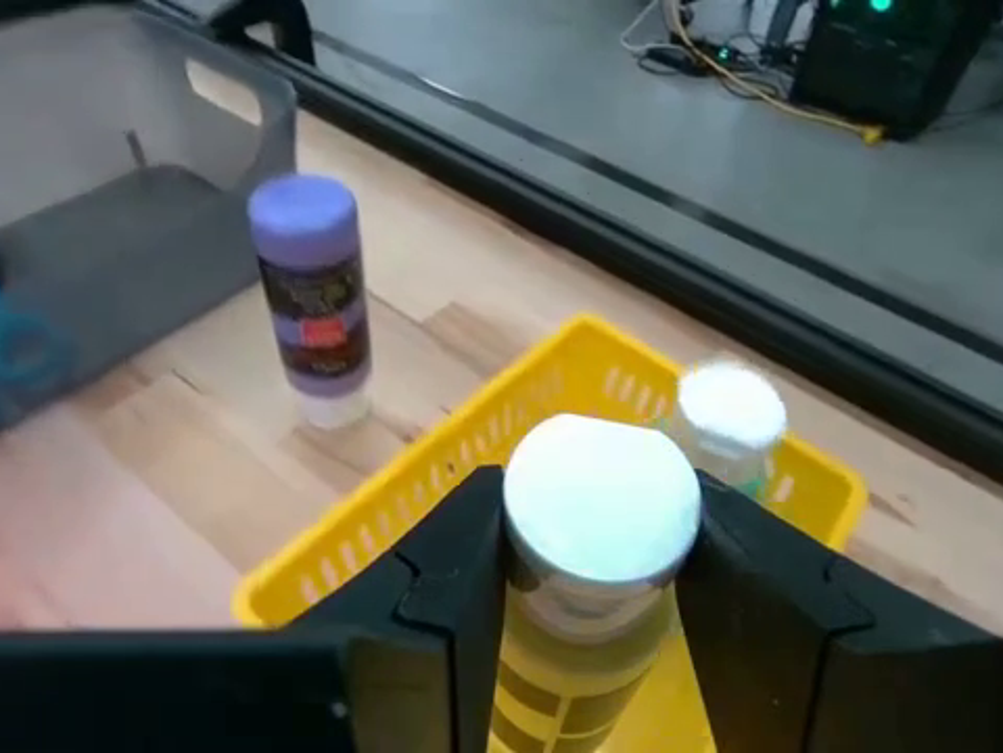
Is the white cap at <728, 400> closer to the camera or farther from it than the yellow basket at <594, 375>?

closer

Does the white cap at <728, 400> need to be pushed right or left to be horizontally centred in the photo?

left

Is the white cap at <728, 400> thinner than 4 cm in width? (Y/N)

Y

